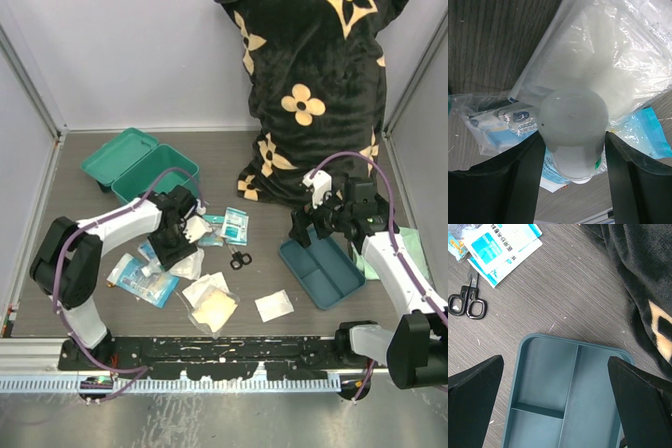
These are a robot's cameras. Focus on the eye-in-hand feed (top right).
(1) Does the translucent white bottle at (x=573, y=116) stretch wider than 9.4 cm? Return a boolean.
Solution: false
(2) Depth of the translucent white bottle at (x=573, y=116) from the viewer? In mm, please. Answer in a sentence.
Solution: Along the camera's viewing axis, the translucent white bottle at (x=573, y=116) is 113 mm out.
